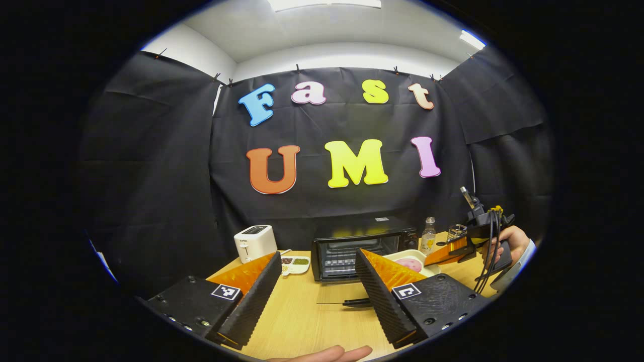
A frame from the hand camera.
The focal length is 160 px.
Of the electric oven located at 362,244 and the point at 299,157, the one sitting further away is the point at 299,157.
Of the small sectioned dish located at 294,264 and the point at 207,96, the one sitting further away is the point at 207,96.
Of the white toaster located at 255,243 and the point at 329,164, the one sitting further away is the point at 329,164.
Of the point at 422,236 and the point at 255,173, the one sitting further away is the point at 255,173.
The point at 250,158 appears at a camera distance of 856 mm.
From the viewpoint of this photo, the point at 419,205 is 805 mm away.
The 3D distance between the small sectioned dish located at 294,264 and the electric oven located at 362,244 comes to 287 mm.
